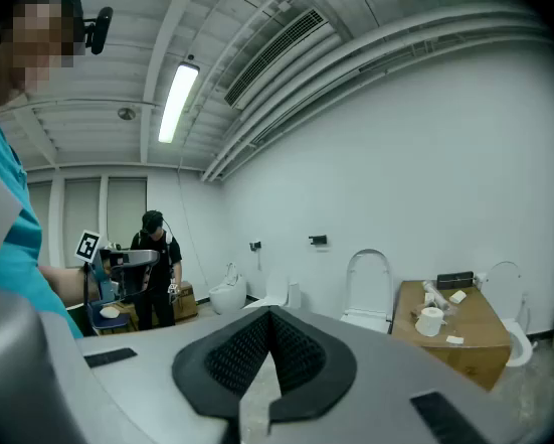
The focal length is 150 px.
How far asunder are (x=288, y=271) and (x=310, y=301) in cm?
49.9

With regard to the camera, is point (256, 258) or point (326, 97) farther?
point (256, 258)

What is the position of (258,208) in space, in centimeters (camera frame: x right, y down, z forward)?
(-29.1, -21.3, 242.2)

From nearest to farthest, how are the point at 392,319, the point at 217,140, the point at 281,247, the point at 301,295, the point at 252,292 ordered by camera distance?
the point at 392,319 < the point at 301,295 < the point at 281,247 < the point at 217,140 < the point at 252,292

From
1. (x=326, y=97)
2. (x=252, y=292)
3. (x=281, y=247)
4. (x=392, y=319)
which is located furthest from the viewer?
(x=252, y=292)

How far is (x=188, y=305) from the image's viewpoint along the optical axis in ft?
6.604

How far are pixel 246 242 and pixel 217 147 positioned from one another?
1.858 meters

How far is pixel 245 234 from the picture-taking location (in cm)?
272.8

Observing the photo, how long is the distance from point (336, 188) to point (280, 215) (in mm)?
861

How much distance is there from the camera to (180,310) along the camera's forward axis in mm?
1897

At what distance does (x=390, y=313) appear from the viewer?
840 mm

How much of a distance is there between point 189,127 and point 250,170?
3.950 ft

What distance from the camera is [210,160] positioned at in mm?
2980

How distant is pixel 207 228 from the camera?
3.008m

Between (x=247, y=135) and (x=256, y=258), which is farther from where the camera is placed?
(x=256, y=258)

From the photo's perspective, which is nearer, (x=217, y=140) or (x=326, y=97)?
(x=326, y=97)

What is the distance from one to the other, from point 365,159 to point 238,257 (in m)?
2.679

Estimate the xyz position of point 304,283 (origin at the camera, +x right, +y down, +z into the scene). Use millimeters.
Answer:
(350, 776, 1819)

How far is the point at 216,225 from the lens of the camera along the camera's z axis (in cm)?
314.5

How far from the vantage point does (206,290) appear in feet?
8.991

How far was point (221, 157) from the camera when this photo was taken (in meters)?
2.300

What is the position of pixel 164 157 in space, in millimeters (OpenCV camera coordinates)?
(-2077, -1236, 2312)

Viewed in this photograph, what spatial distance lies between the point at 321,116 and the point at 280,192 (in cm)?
108.4
